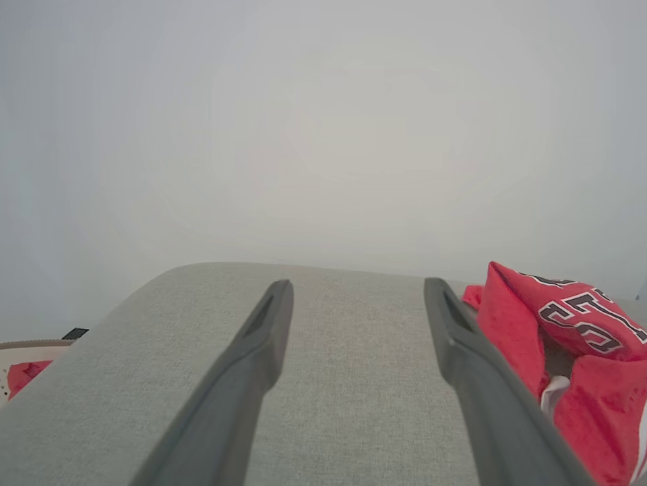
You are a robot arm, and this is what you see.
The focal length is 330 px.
Measured in 3D, the distance from the surface at (451, 102) to the surface at (102, 410) is 0.61 meters.
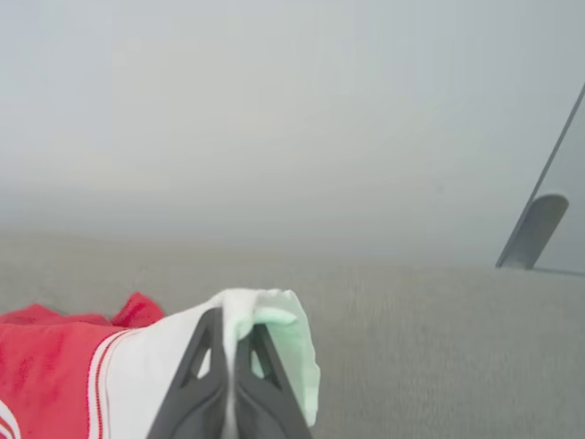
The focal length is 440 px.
Measured in 3D, the distance from the surface at (224, 30) to the surface at (462, 37) is 0.22 meters.
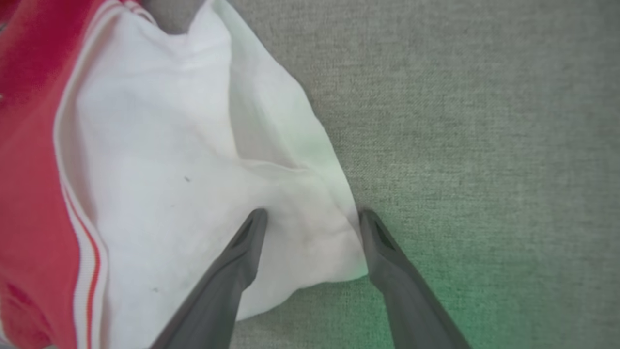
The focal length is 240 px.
Measured in 3D, the distance from the surface at (200, 100) to the surface at (370, 317) is 0.11 meters.
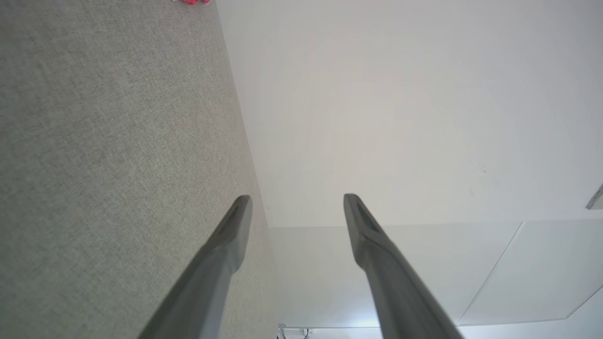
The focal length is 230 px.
Measured in 3D, the distance from the surface at (184, 100) to the surface at (99, 122) is 0.09 meters.
